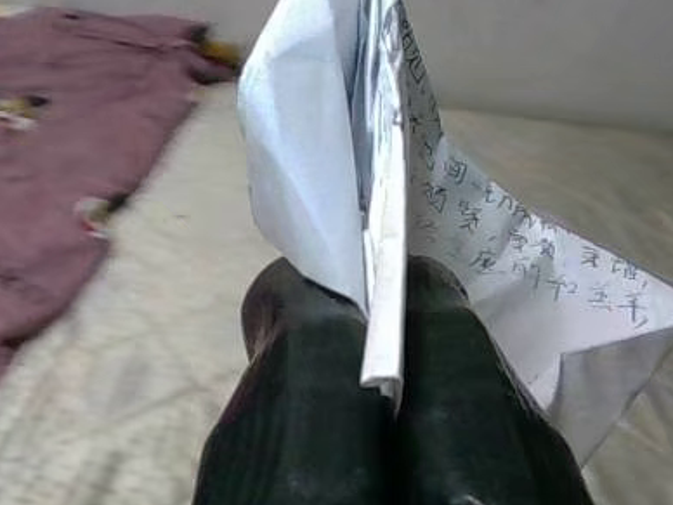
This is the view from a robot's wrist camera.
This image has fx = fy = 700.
The point at (637,460) lies at roughly 24.2 in from the camera.
Comparing the point at (2,424) and the crumpled white paper at (392,136), the more distant object is the point at (2,424).
In this photo, of the point at (555,373) and the point at (25,398), the more distant one is the point at (25,398).
The point at (98,379) lies at roughly 24.8 in from the camera.
Relative to the camera, the point at (113,337) sits at a depth of 26.7 in.
